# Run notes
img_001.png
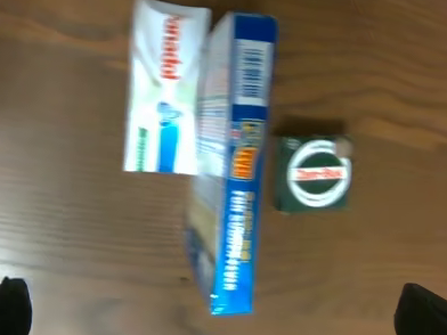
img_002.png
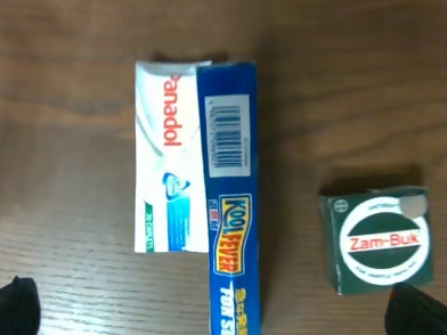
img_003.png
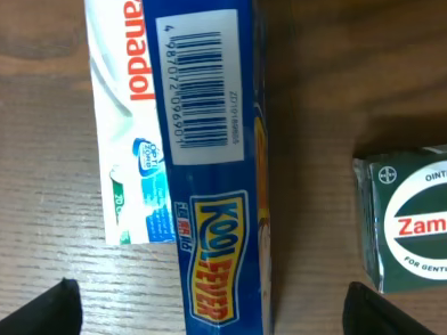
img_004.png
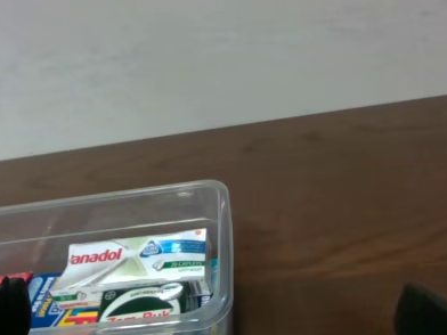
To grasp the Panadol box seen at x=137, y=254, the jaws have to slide left.
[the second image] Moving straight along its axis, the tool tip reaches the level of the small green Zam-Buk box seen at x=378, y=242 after 12 centimeters.
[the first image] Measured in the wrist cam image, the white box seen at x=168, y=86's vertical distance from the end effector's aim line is 2 centimeters up.
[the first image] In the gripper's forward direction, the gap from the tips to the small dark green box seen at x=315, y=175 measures 21 centimeters.
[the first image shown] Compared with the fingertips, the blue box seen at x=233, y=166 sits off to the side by 1 centimeter right.
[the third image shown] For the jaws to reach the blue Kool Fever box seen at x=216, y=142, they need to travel 0 centimeters right, 4 centimeters up and 1 centimeter forward.
